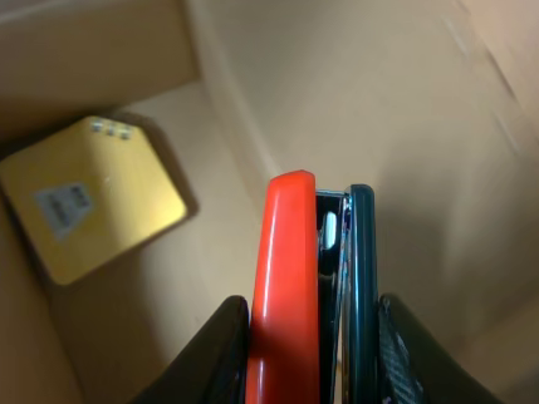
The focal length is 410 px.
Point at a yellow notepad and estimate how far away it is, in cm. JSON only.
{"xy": [86, 181], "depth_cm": 23.1}
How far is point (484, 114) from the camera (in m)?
0.196
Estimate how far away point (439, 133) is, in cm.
18.8
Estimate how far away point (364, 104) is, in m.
0.183
